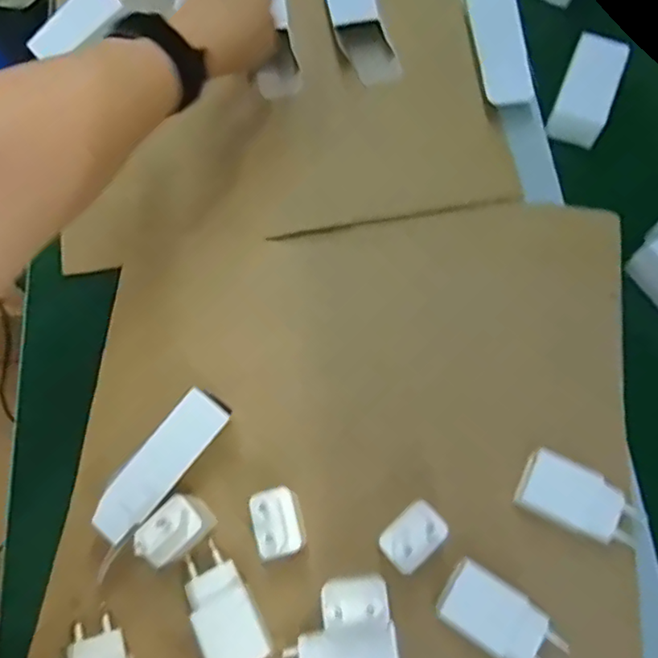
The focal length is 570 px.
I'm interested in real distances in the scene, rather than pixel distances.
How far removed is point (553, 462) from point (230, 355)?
0.852ft

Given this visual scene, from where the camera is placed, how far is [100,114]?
0.304 meters

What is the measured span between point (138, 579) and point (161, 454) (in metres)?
0.096

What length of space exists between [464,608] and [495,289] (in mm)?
256

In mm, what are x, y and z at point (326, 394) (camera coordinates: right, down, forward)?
(-2, 57, 492)

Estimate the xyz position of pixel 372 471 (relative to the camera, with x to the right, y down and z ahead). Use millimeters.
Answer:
(37, 119, 473)

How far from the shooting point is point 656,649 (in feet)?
1.208

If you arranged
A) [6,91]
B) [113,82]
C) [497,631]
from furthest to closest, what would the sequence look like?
[497,631], [113,82], [6,91]

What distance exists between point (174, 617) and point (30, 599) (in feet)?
0.336

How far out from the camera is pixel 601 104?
0.484 metres

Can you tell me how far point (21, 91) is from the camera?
0.274 m

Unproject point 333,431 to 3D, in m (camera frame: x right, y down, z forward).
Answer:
(0.004, 0.088, 0.485)

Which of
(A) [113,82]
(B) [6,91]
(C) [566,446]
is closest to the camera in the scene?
(B) [6,91]

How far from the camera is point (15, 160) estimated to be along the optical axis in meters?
0.265

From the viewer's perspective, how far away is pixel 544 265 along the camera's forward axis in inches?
18.90

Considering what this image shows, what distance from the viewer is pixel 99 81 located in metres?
0.303

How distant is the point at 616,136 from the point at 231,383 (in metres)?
0.394

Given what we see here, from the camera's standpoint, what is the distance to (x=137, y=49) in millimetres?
325

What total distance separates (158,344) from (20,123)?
0.713 feet

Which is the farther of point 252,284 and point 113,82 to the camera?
point 252,284

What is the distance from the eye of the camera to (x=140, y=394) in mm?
449

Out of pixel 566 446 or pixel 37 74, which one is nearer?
pixel 37 74

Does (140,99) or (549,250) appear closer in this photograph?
(140,99)
